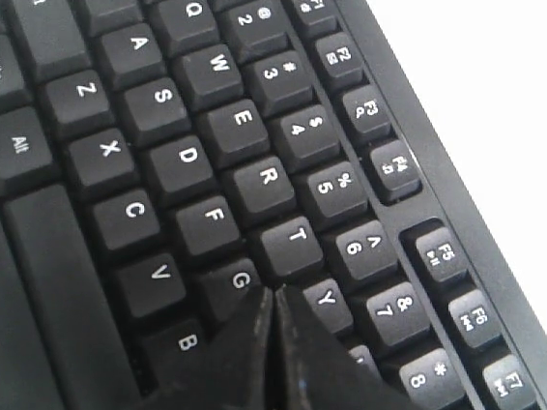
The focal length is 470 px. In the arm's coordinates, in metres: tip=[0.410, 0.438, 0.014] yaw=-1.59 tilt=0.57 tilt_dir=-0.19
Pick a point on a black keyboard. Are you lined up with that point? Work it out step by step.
Black keyboard: at (167, 157)
Going straight down, the gripper lands at: (271, 346)
Error right in the image: about -0.030 m
Error up in the image: about 0.049 m
Image right, in the arm's axes = (cos(yaw), sin(yaw)) = (cos(-1.59), sin(-1.59)) = (-0.019, -1.000)
Image up, in the arm's axes = (-sin(yaw), cos(yaw)) = (1.000, -0.019)
Move = error right * image right + error up * image up = -0.030 * (-0.019, -1.000) + 0.049 * (1.000, -0.019) = (0.050, 0.029) m
New position = tip + move = (0.410, 0.438) + (0.050, 0.029) = (0.460, 0.467) m
Distance to move = sqrt(0.050^2 + 0.029^2) = 0.058 m
Lined up (within 0.02 m)? 0.058 >= 0.02, so no
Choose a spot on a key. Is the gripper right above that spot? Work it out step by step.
Key: at (14, 149)
Going straight down, the gripper lands at: (271, 346)
Error right in the image: about -0.069 m
Error up in the image: about 0.050 m
Image right, in the arm's axes = (cos(yaw), sin(yaw)) = (cos(-1.59), sin(-1.59)) = (-0.019, -1.000)
Image up, in the arm's axes = (-sin(yaw), cos(yaw)) = (1.000, -0.019)
Move = error right * image right + error up * image up = -0.069 * (-0.019, -1.000) + 0.050 * (1.000, -0.019) = (0.051, 0.068) m
New position = tip + move = (0.410, 0.438) + (0.051, 0.068) = (0.461, 0.506) m
Distance to move = sqrt(0.051^2 + 0.068^2) = 0.085 m
Lined up (within 0.02 m)? 0.085 >= 0.02, so no
